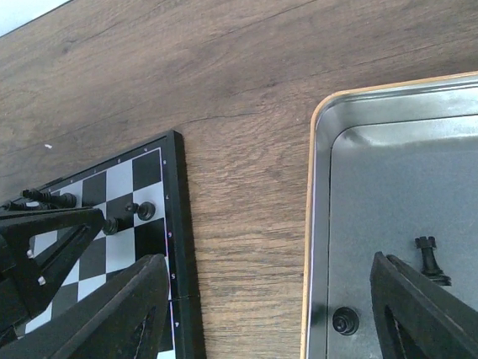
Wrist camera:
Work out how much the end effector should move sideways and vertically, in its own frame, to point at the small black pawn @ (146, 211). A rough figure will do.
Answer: Left: 10 centimetres, then down: 8 centimetres
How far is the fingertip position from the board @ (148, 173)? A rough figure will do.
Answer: About 22 centimetres
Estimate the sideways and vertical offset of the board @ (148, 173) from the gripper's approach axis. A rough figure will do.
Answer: Left: 11 centimetres, then down: 6 centimetres
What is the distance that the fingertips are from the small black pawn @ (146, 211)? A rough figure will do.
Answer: About 20 centimetres
